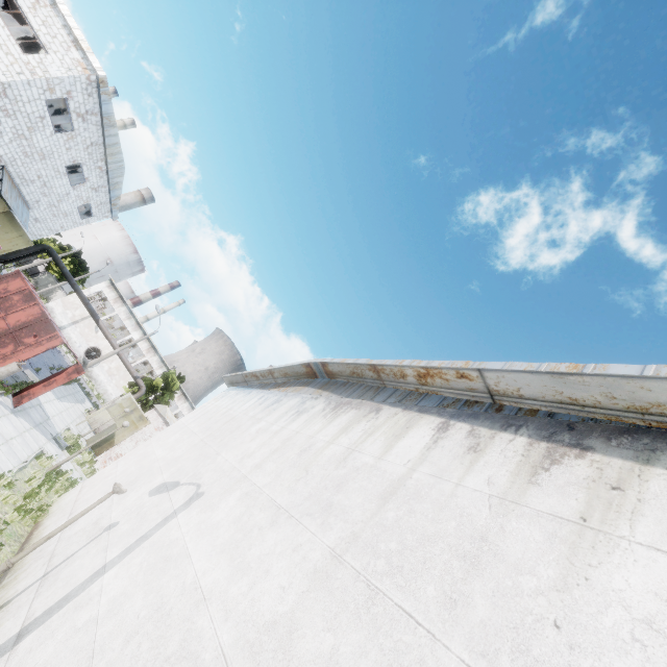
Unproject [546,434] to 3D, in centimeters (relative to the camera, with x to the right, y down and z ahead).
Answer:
(245, 116, 384)

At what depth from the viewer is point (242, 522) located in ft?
17.1

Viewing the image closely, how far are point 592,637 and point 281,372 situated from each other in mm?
10441

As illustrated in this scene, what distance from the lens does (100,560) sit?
6.39 meters

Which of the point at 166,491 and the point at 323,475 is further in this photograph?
the point at 166,491

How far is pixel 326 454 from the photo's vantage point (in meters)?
5.85

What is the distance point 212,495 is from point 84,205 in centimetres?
3649

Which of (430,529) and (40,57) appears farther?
(40,57)

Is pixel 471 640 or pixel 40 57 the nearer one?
pixel 471 640

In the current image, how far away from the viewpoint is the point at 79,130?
20516 millimetres

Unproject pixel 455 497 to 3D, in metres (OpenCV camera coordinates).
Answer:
(1.34, 1.79, 3.64)

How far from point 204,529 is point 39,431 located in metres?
17.1

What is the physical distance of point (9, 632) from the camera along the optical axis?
18.4 feet

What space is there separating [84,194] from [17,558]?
29.7 metres

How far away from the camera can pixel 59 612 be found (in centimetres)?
542

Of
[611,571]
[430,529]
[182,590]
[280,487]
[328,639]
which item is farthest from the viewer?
[280,487]

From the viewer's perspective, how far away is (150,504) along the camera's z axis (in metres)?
7.69

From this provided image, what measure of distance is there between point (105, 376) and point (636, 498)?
59821 mm

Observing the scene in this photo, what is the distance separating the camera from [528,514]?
3.07m

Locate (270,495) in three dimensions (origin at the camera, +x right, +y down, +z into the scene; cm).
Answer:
(-105, 269, 554)

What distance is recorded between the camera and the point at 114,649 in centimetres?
406

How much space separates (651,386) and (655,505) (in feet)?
3.51

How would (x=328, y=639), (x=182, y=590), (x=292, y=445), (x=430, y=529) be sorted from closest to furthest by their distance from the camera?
(x=328, y=639) < (x=430, y=529) < (x=182, y=590) < (x=292, y=445)
